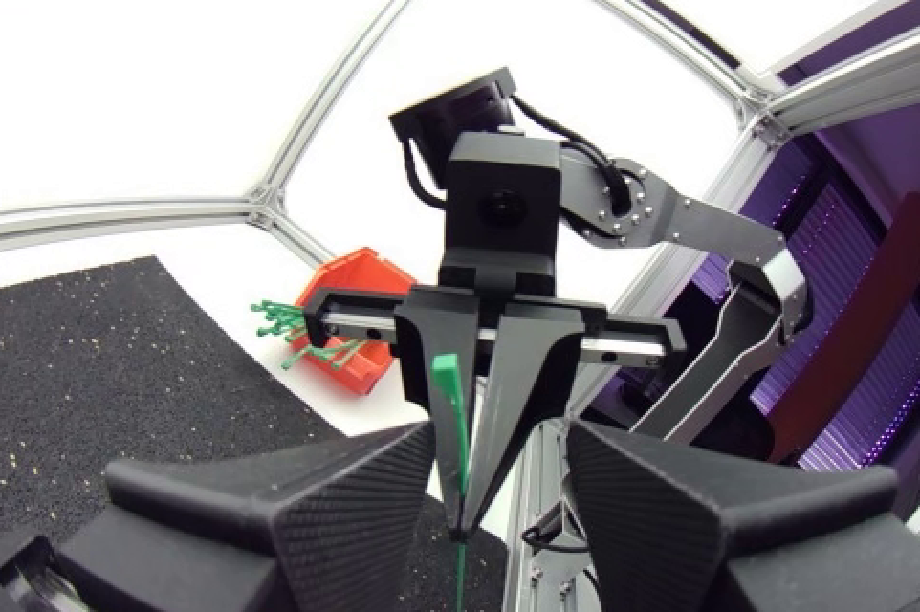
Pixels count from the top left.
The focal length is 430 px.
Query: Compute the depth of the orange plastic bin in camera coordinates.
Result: The depth is 67.7 cm.
